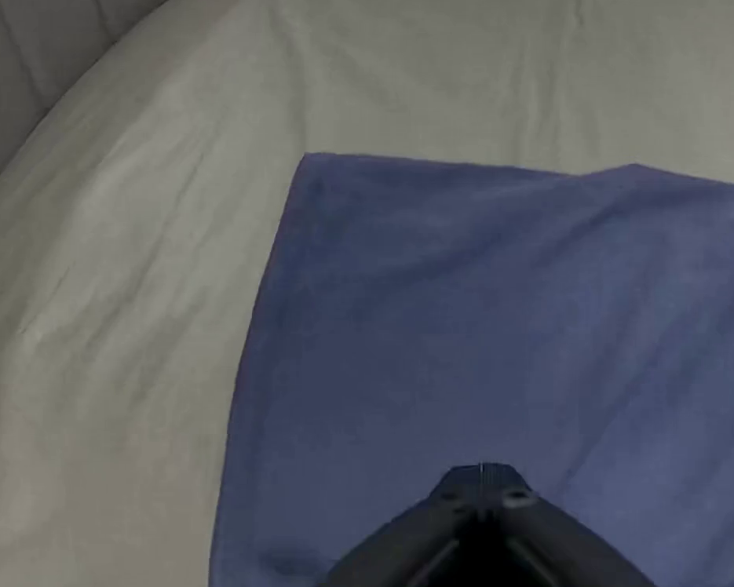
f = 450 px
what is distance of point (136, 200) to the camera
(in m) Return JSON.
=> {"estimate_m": 0.314}
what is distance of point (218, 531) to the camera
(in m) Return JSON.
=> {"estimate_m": 0.185}
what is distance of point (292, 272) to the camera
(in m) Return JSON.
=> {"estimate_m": 0.250}
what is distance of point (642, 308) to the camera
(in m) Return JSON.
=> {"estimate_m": 0.203}
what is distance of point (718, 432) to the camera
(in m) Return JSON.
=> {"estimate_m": 0.161}
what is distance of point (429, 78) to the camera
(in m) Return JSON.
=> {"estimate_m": 0.338}
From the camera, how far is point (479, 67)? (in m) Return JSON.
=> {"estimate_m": 0.341}
